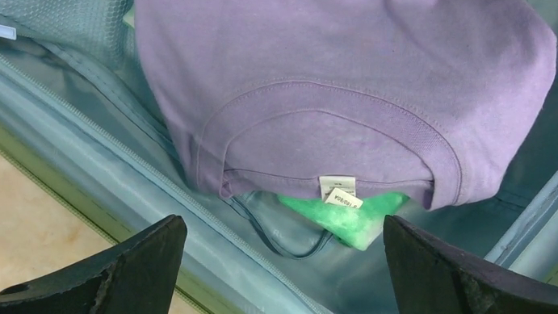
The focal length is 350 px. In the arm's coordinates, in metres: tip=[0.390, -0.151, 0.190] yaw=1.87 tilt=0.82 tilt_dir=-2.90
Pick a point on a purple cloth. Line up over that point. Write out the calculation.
Purple cloth: pixel (378, 83)
Spot straight below the gripper: (273, 195)
Offset right in the picture: about 0.067 m
Offset up in the picture: about 0.078 m
Picture right, in the arm's axes = (cos(yaw), sin(yaw)) = (cos(1.87), sin(1.87)) = (-0.295, 0.956)
Picture up, in the arm's axes = (-sin(yaw), cos(yaw)) = (-0.956, -0.295)
Move = offset right * picture right + offset up * picture up = 0.067 * (-0.295, 0.956) + 0.078 * (-0.956, -0.295) = (-0.094, 0.041) m
Target = tip + move = (0.390, -0.151) + (-0.094, 0.041) = (0.296, -0.110) m
Distance to move = sqrt((-0.094)^2 + 0.041^2) = 0.103 m
Lined up to begin with (within 0.02 m)? 0.103 >= 0.02, so no
